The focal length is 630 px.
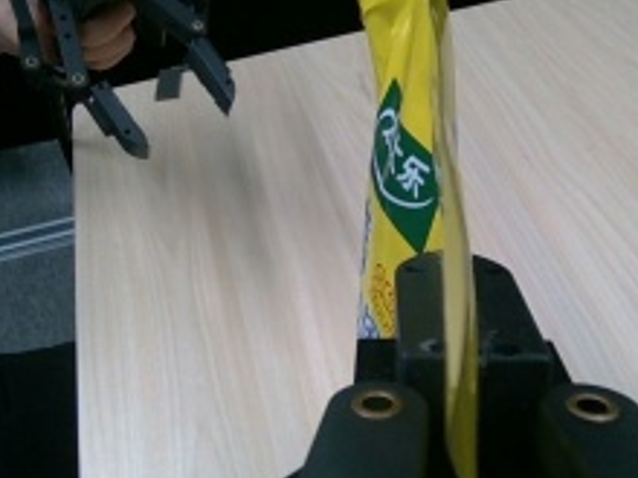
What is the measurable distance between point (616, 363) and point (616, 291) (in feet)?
0.177

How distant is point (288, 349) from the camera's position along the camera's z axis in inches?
15.64

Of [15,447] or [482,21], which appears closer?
[15,447]

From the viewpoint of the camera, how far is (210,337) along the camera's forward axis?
0.411 metres

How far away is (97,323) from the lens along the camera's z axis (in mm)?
431

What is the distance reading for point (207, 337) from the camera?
16.21 inches

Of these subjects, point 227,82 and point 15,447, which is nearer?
point 227,82

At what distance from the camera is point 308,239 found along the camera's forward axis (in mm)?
455

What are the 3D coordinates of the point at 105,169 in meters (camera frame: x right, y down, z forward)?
(-0.170, -0.056, 0.532)

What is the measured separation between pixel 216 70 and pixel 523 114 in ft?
0.891

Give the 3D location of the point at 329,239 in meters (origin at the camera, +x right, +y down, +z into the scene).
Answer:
(0.009, 0.000, 0.451)

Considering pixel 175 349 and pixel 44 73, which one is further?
pixel 175 349

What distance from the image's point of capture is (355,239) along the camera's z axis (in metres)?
0.447

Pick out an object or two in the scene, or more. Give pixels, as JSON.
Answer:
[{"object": "pouch", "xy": [410, 169]}]

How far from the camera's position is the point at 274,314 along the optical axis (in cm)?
41.5

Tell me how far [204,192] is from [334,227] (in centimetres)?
11.1

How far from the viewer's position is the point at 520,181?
46.3cm

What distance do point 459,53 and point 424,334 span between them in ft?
1.784
